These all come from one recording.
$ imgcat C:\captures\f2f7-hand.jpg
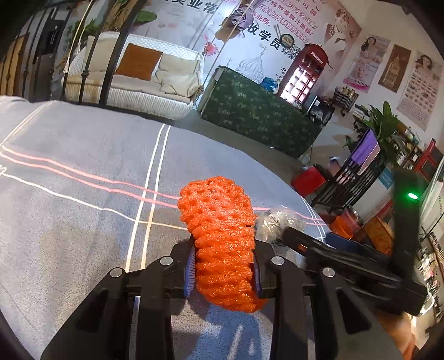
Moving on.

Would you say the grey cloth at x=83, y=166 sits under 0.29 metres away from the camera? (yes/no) Yes.
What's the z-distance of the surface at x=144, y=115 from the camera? Depth: 1.12 metres.
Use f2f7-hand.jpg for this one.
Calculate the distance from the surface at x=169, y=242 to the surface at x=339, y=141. Somewhere around 2.83 metres.
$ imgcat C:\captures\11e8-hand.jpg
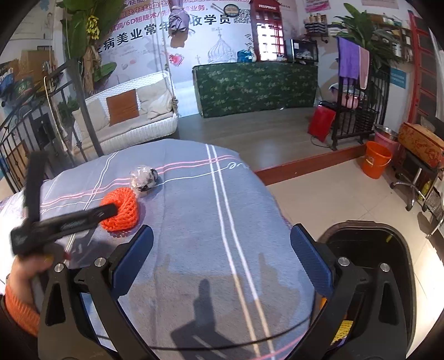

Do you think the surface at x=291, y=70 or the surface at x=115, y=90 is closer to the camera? The surface at x=115, y=90 is nearer.
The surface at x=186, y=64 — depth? The surface at x=186, y=64 sits about 2.00 metres away.
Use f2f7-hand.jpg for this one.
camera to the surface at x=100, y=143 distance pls The surface at x=100, y=143 sits about 0.21 metres away.
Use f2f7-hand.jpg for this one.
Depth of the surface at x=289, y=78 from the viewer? Roughly 2.11 metres.
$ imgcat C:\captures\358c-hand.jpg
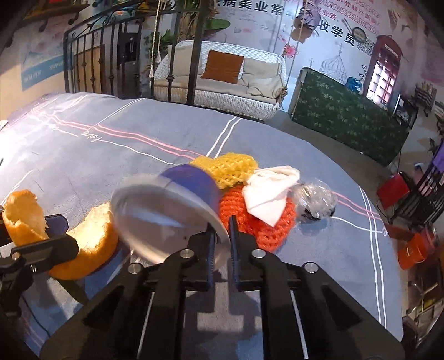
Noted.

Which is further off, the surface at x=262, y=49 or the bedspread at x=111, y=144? The surface at x=262, y=49 is the more distant one.
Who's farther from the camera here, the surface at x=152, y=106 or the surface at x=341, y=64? Farther: the surface at x=341, y=64
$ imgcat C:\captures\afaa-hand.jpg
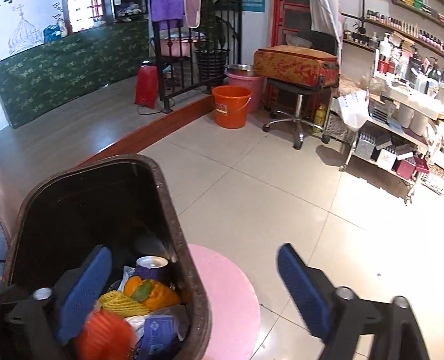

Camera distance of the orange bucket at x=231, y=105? It's 1.49 metres away.
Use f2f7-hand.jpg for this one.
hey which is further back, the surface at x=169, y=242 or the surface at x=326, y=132 The surface at x=326, y=132 is the more distant one.
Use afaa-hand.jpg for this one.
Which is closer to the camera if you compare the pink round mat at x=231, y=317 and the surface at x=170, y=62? Should be the pink round mat at x=231, y=317.
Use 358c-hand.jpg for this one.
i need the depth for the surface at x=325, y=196 About 0.18 metres from the camera.
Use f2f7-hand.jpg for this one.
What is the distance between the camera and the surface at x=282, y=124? 2.28 metres, roughly.
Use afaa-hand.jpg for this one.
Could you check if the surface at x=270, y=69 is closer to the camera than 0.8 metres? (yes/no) No.
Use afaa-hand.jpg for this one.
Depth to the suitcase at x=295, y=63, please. Its depth is about 1.14 metres.
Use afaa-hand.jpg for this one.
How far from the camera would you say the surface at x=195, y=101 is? Roughly 1.64 metres from the viewpoint.
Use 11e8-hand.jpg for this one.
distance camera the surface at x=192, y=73 Somewhere near 2.10 metres.
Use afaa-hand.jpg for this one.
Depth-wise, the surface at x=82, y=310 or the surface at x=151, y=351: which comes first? The surface at x=82, y=310, I think.
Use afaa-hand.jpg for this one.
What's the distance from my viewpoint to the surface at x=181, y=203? About 1.04 metres.
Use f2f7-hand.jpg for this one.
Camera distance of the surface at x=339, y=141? 2.15 metres from the camera.
